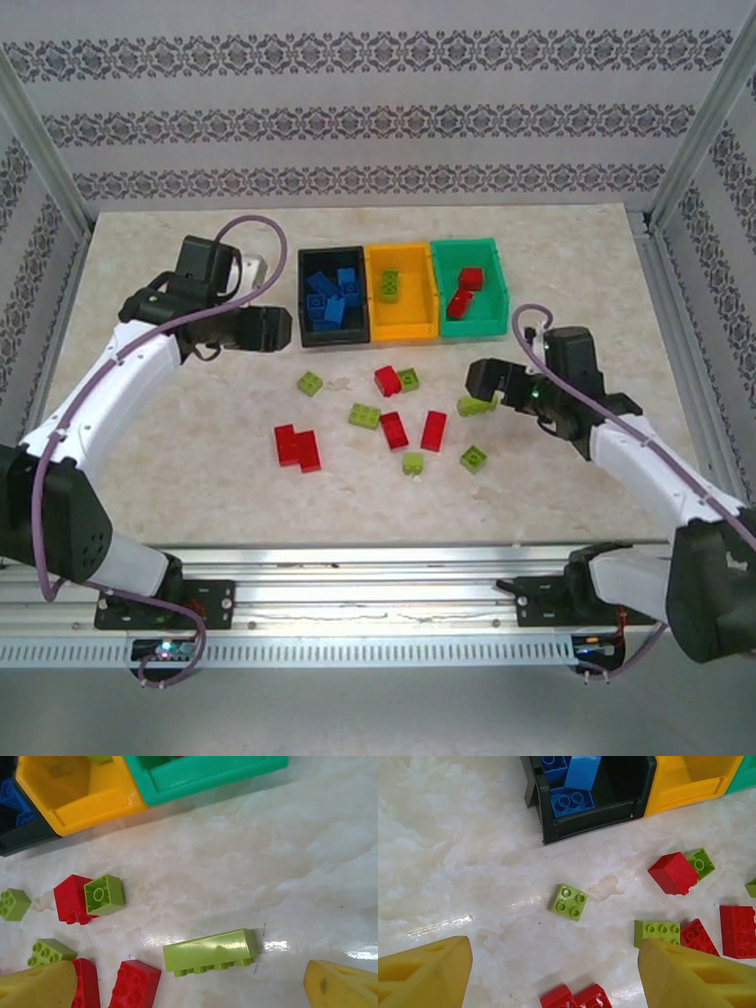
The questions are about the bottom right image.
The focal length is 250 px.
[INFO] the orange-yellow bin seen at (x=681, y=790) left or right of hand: right
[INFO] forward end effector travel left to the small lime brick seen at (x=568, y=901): 14.5 centimeters
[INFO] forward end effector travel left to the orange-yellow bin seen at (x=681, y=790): 21.6 centimeters
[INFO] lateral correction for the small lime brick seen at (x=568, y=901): right
